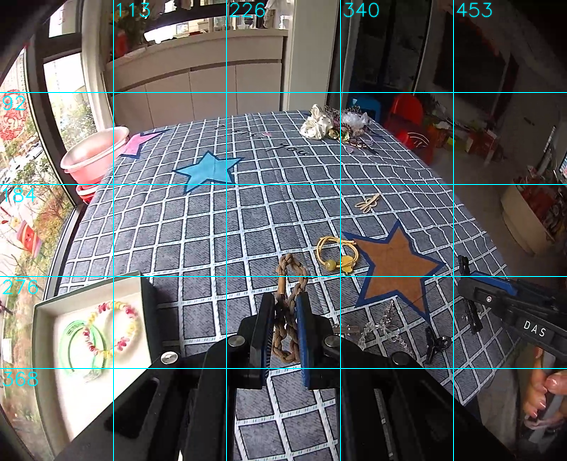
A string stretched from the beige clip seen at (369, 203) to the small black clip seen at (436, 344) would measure 23 cm.
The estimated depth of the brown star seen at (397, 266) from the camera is 25 cm.
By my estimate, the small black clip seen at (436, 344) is 17 cm from the camera.
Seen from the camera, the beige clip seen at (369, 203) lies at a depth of 32 cm.
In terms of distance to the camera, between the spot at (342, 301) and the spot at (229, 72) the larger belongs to the spot at (229, 72).
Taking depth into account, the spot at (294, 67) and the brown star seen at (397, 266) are 129 cm apart.
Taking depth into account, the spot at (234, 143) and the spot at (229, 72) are 102 cm apart.
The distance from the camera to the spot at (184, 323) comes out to 19 cm.
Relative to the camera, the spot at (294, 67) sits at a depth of 98 cm.
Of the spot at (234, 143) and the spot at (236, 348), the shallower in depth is the spot at (236, 348).
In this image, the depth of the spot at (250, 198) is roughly 31 cm.
